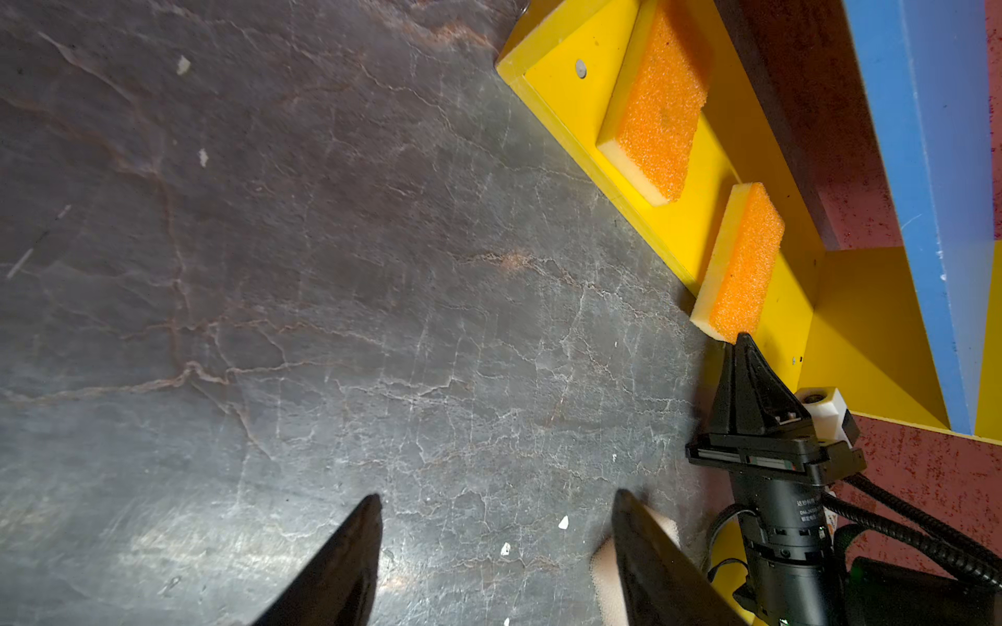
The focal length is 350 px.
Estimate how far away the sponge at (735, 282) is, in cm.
29.8
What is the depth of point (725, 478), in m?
0.368
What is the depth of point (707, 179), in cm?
29.9
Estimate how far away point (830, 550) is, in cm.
25.4
